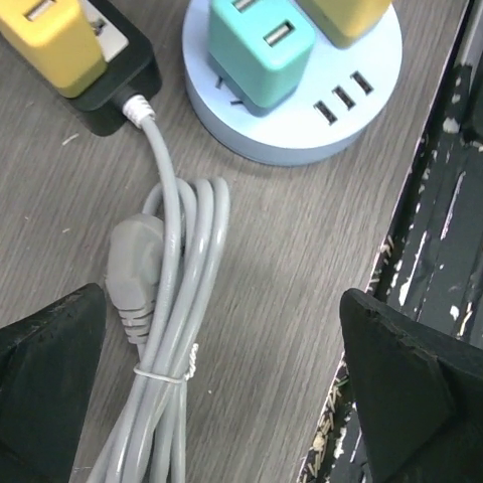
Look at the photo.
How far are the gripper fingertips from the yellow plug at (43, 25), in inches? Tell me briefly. Measured from the fingertips, the yellow plug at (43, 25) is 4.6 in away.
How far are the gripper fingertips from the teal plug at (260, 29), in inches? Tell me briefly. Measured from the fingertips, the teal plug at (260, 29) is 3.9 in away.
